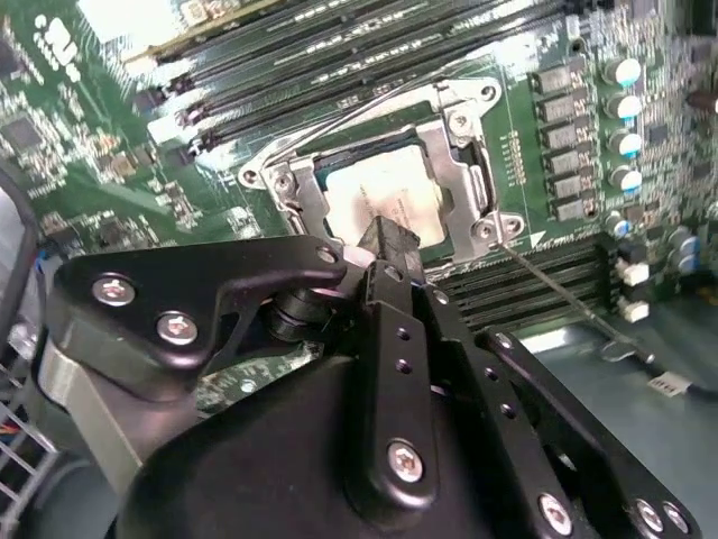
Does the spot at pixel [277, 60] lie farther from the camera than the spot at pixel [521, 286]?
Answer: no
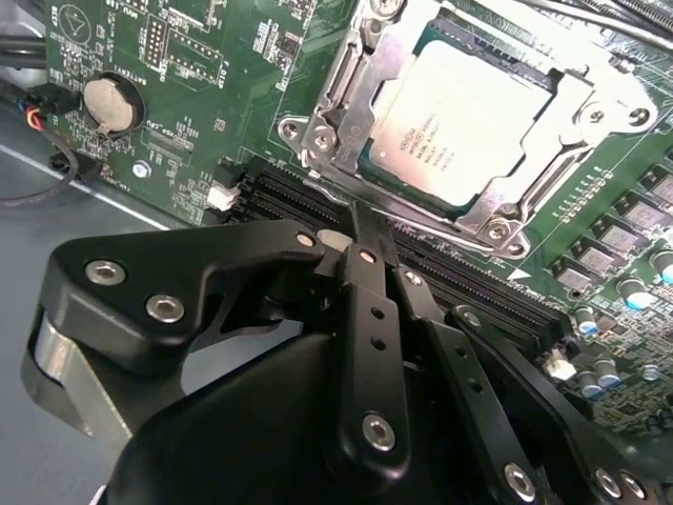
Does the spot at pixel [608, 291] lie farther from the camera than the spot at pixel [525, 143]?
Answer: yes
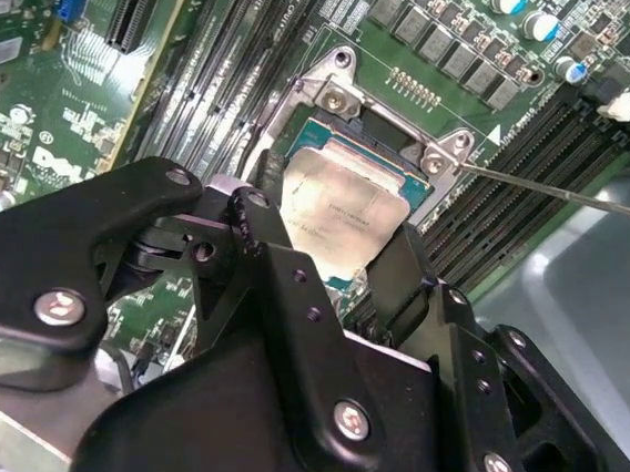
Does the spot at pixel [214, 348] lie farther from the camera than the spot at pixel [426, 162]?
Answer: no
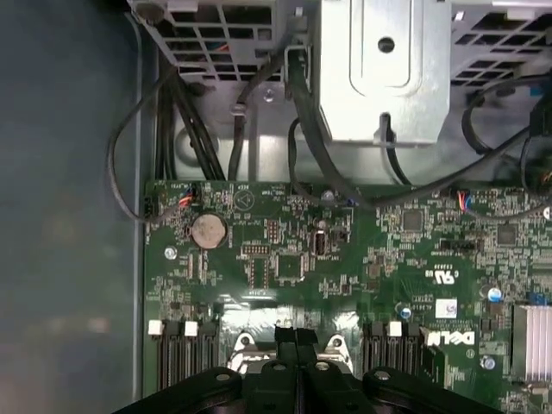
Does the spot at pixel [239, 85] lie farther from the camera than the spot at pixel [435, 56]?
Answer: yes
